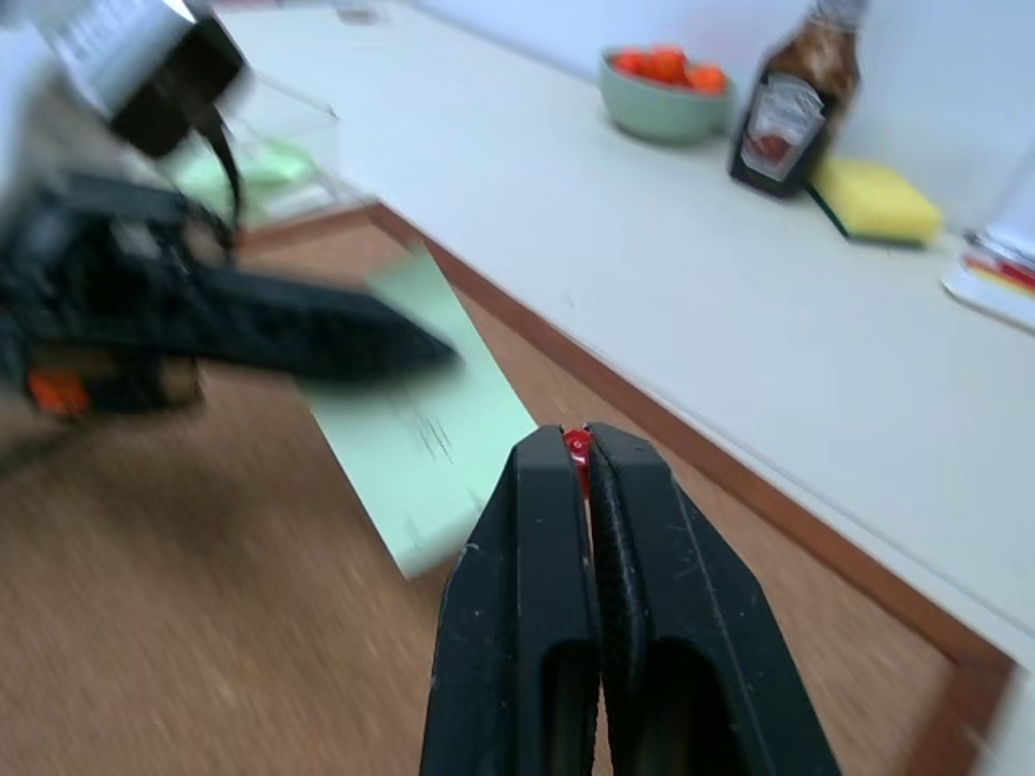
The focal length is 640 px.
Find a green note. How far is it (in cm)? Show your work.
Pixel: (422, 443)
Edges: (339, 460), (495, 363)
Apparent size = √((495 − 339)² + (460 − 363)²) = 184 px
True size ≈ 5.1 cm
Depth = focal length × true size / apparent size = 640 × 5.1 / 184 = 17.7 cm
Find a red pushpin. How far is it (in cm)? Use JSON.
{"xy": [576, 437], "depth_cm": 9.4}
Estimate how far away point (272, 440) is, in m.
0.246
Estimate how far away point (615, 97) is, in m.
0.587
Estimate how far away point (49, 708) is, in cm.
16.7
